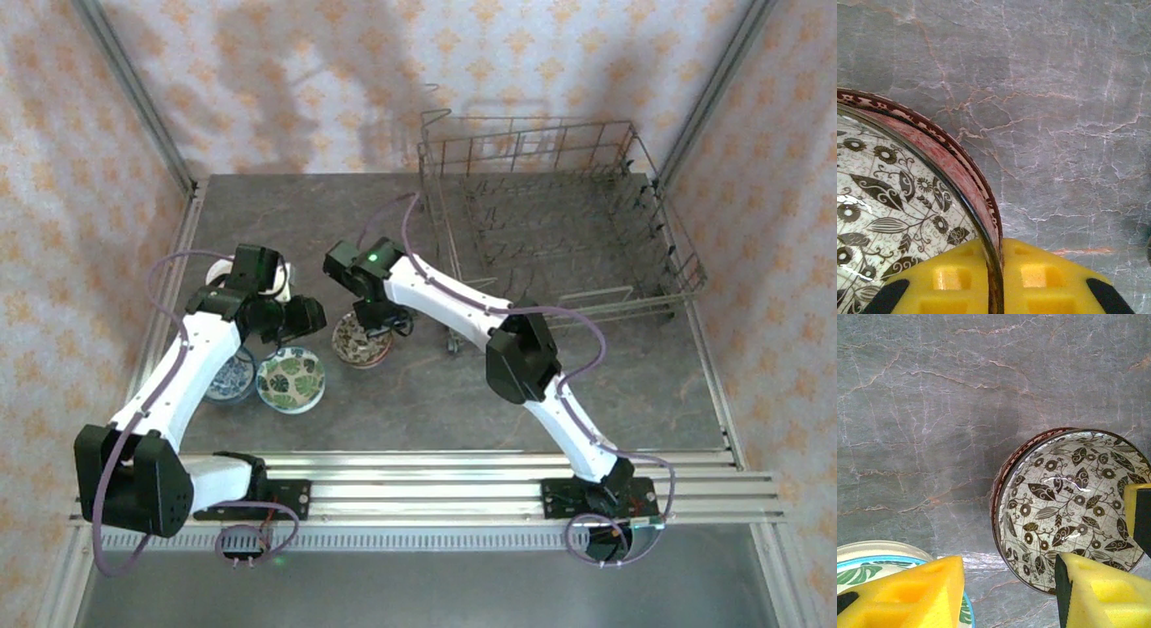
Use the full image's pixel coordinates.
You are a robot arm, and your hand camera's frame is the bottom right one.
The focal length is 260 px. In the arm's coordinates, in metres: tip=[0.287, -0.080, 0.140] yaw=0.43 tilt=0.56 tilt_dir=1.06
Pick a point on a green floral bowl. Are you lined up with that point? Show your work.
Green floral bowl: pixel (839, 566)
Going straight down, the gripper lands at: (938, 496)
Error right in the image ~ -0.061 m
Error up in the image ~ -0.010 m
Image right, in the arm's axes = (cos(yaw), sin(yaw)) = (cos(0.43), sin(0.43)) = (0.909, 0.417)
Image up, in the arm's axes = (-sin(yaw), cos(yaw)) = (-0.417, 0.909)
Move = error right * image right + error up * image up = -0.061 * (0.909, 0.417) + (-0.010) * (-0.417, 0.909) = (-0.051, -0.035) m
Target = tip + move = (0.287, -0.080) + (-0.051, -0.035) = (0.236, -0.115) m
Distance to move = sqrt((-0.051)**2 + (-0.035)**2) = 0.062 m
Lined up (within 0.02 m)? 0.062 >= 0.02, so no
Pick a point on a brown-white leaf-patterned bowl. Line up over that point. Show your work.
Brown-white leaf-patterned bowl: pixel (1068, 504)
Going straight down, the gripper lands at: (938, 496)
Error right in the image ~ 0.099 m
Error up in the image ~ -0.010 m
Image right, in the arm's axes = (cos(yaw), sin(yaw)) = (cos(0.43), sin(0.43)) = (0.909, 0.417)
Image up, in the arm's axes = (-sin(yaw), cos(yaw)) = (-0.417, 0.909)
Move = error right * image right + error up * image up = 0.099 * (0.909, 0.417) + (-0.010) * (-0.417, 0.909) = (0.094, 0.032) m
Target = tip + move = (0.287, -0.080) + (0.094, 0.032) = (0.381, -0.048) m
Distance to move = sqrt(0.094**2 + 0.032**2) = 0.099 m
Lined up before the move (within 0.02 m)? 0.099 >= 0.02, so no
